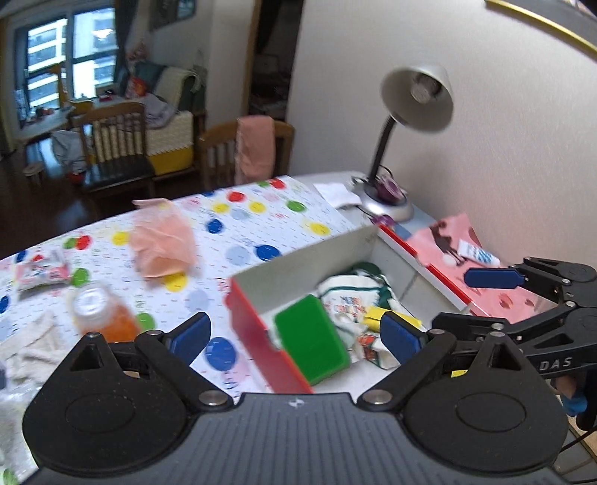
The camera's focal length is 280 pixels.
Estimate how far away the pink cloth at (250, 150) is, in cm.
117.0
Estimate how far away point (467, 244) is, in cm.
60.8
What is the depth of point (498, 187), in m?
0.579
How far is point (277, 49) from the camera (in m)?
3.128
